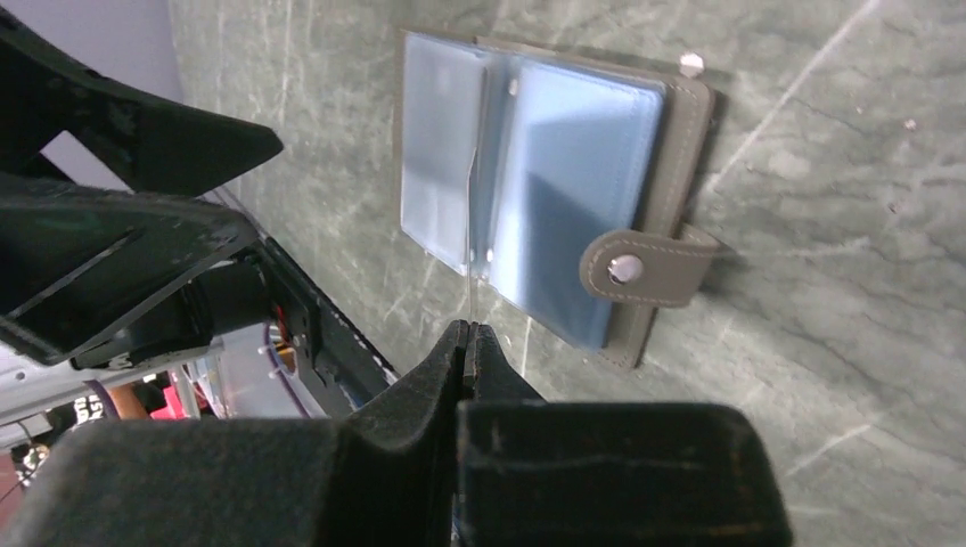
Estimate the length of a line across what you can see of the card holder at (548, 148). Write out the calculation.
Actual size ≈ 9.7 cm
Edge pixels: (522, 309), (575, 58)
Apparent size = √((575 - 522)² + (309 - 58)²) = 257 px
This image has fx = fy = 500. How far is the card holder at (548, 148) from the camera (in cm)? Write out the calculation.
Depth = focal length · actual size / apparent size = 500 · 9.7 / 257 = 18.9 cm
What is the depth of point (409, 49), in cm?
21.7
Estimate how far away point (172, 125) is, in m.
0.22
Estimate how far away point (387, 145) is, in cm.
27.4
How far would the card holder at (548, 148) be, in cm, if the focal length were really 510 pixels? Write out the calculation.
Depth = focal length · actual size / apparent size = 510 · 9.7 / 257 = 19.2 cm
